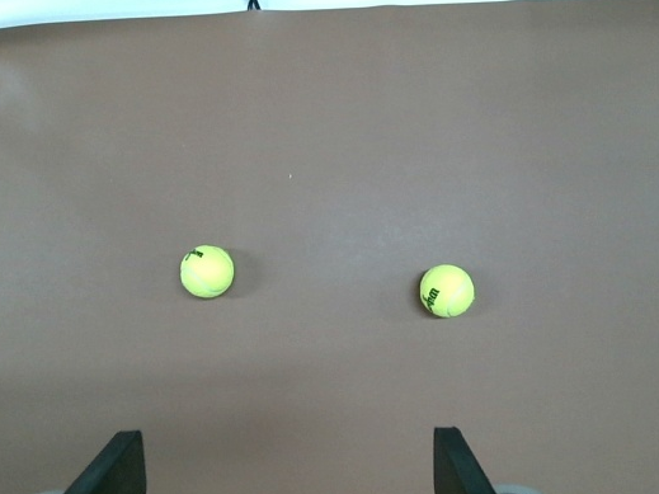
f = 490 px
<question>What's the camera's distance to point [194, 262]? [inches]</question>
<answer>24.1 in</answer>
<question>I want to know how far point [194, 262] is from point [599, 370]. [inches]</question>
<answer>22.0 in</answer>
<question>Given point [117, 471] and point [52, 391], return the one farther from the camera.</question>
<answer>point [52, 391]</answer>
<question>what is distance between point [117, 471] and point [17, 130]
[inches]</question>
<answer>27.8 in</answer>
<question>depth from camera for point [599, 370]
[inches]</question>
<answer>26.2 in</answer>
